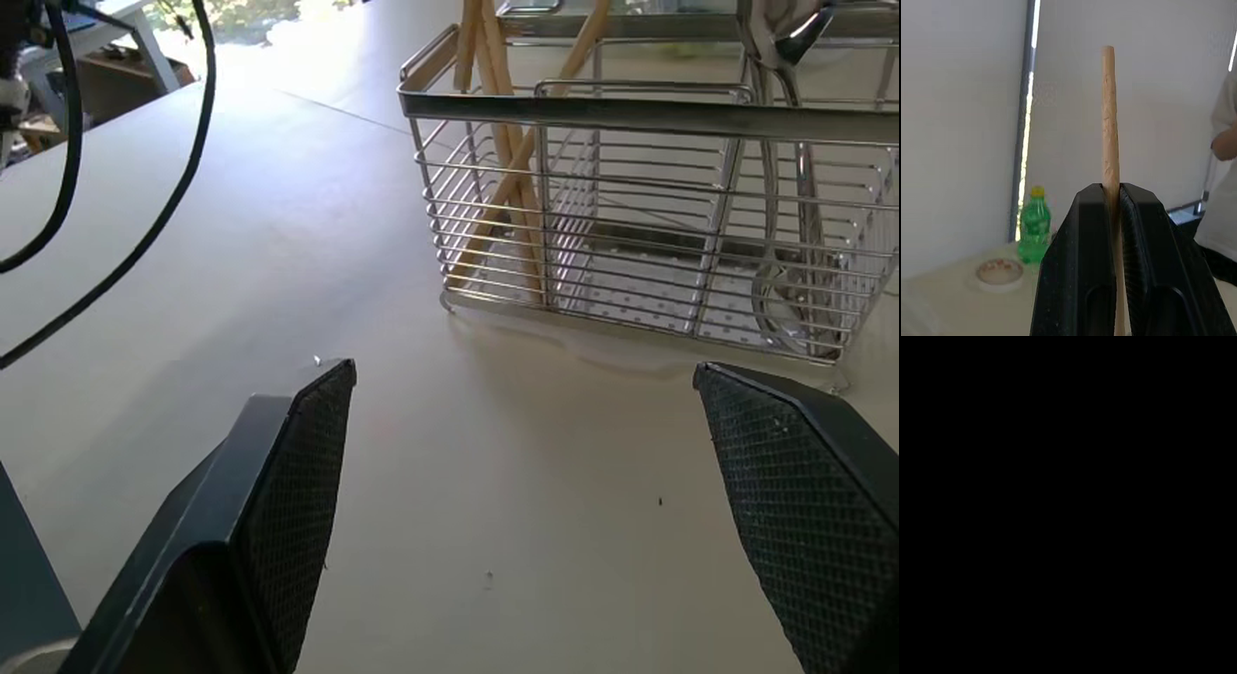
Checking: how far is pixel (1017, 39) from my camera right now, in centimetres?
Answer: 85.8
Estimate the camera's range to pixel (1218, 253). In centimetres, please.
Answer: 89.5
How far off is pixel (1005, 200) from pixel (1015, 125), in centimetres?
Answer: 23.9
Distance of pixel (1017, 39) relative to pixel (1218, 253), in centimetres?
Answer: 84.5
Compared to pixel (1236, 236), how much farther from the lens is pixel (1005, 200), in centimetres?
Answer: 13.1
